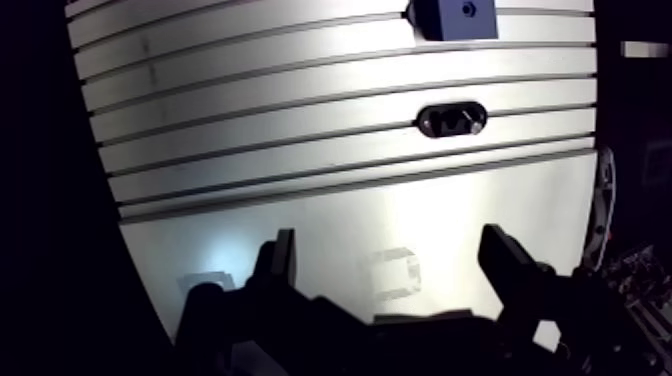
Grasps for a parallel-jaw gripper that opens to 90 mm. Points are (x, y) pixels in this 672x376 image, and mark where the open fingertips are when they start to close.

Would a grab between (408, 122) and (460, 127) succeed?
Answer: No

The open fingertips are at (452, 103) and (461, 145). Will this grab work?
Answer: Yes

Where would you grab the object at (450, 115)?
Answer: [[452, 102], [460, 146]]

